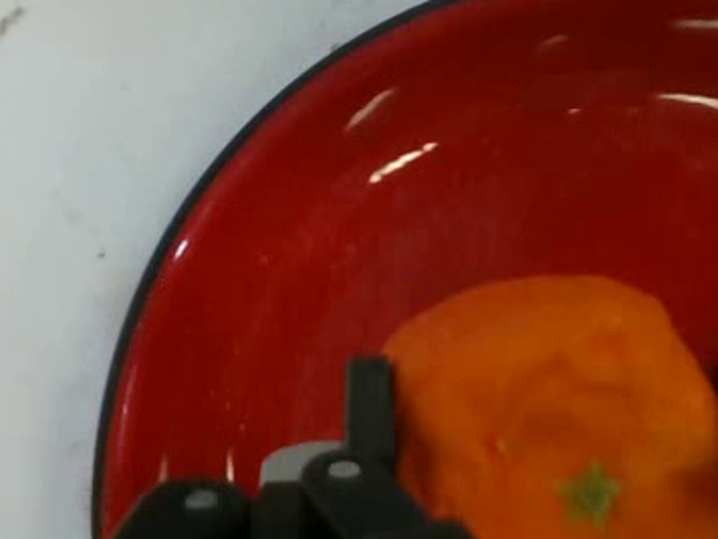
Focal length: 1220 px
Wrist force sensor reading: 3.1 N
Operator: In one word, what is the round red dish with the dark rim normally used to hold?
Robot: Food
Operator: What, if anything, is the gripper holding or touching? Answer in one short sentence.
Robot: The gripper is touching a round orange fruit-like object.
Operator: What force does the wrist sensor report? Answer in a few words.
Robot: 3.1 N
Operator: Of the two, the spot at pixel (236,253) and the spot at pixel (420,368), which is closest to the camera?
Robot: The spot at pixel (420,368)
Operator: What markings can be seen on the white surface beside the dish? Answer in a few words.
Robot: Small dark specks and smudges
